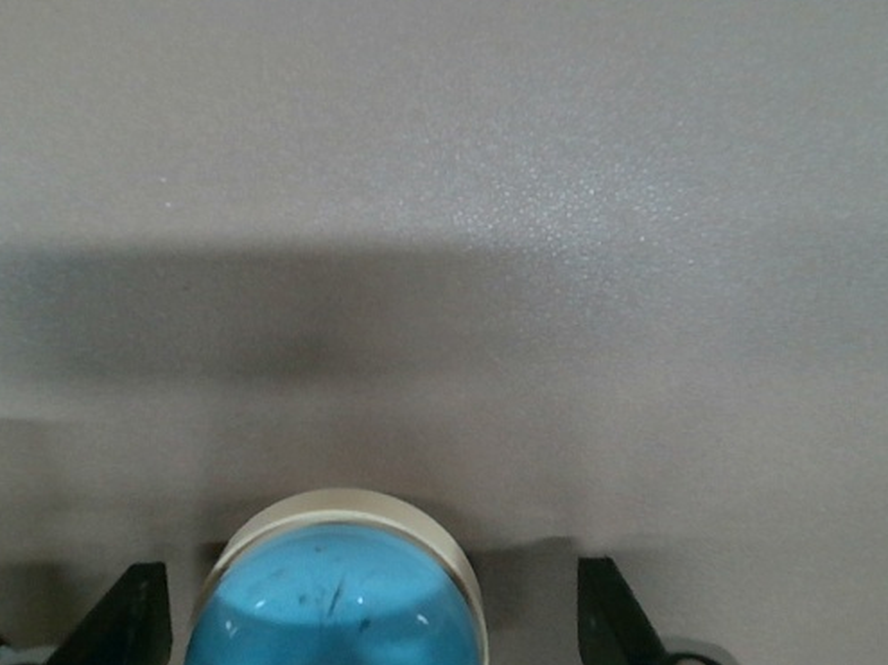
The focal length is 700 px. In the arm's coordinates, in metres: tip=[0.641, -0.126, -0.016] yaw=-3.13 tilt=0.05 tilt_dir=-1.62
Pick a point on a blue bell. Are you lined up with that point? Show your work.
Blue bell: at (334, 633)
Where the gripper would land: (372, 572)
Error right in the picture ≈ -0.005 m
Error up in the picture ≈ 0.006 m, ignoring height (the point only appears below the landing spot because of the viewpoint)
Picture right, in the arm's axes = (cos(yaw), sin(yaw)) = (cos(-3.13), sin(-3.13)) = (-1.000, -0.012)
Picture up, in the arm's axes = (-sin(yaw), cos(yaw)) = (0.012, -1.000)
Move = error right × picture right + error up × picture up = -0.005 × (-1.000, -0.012) + 0.006 × (0.012, -1.000) = (0.005, -0.006) m
Target = tip + move = (0.641, -0.126) + (0.005, -0.006) = (0.646, -0.132) m
Length of the move = √(0.005² + (-0.006)²) = 0.008 m
Lined up (within 0.02 m)? 0.008 < 0.02, so yes
